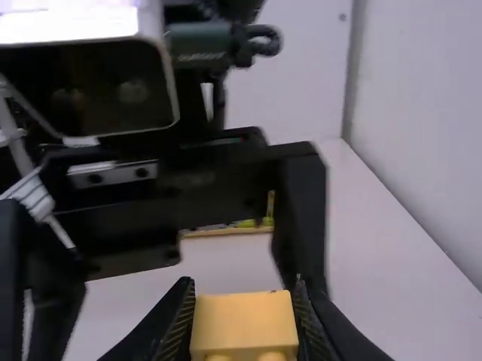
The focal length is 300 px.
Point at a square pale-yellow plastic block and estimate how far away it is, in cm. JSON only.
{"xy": [242, 326], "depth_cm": 8.6}
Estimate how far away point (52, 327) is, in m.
0.119
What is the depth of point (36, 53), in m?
0.071
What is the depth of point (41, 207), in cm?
11.8
